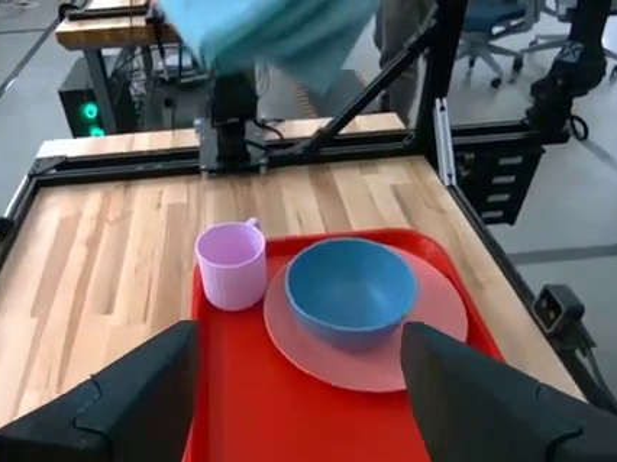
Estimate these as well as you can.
How far into the scene is the tray at (277,420), counting from the camera in cm?
=> 49.6 centimetres.
